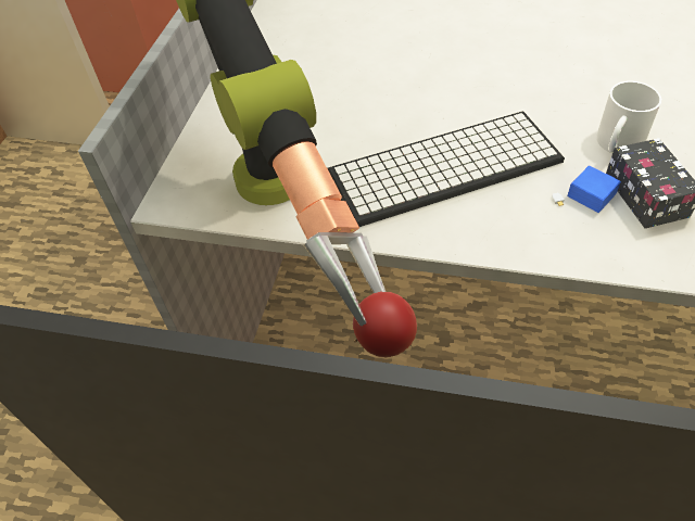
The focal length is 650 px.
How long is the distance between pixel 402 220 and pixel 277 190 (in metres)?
0.193

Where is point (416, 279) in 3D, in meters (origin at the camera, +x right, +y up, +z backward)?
(0.189, -0.052, -1.767)

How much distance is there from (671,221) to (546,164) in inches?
8.10

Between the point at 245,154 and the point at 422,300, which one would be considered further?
the point at 422,300

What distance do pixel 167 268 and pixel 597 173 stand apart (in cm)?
73.0

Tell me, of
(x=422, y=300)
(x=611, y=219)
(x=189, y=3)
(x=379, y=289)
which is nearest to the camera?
(x=379, y=289)

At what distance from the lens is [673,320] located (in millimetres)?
1633

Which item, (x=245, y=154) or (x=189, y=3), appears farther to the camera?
(x=245, y=154)

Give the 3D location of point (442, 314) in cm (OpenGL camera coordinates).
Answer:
(25.0, -14.1, -169.0)

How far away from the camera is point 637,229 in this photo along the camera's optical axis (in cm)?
93.3

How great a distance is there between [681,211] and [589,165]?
0.150 meters

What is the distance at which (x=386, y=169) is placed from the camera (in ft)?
3.349

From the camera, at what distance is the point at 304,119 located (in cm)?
77.9

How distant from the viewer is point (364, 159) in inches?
40.74

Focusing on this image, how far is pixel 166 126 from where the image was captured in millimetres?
1072

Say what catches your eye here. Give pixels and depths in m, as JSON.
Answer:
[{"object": "block", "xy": [593, 189], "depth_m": 0.948}, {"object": "mug", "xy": [627, 121], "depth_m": 0.982}, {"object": "keyboard", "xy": [442, 167], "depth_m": 1.013}, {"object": "box", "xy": [654, 182], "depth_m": 0.911}]

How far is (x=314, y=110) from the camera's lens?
779 millimetres

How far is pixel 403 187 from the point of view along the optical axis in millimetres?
990
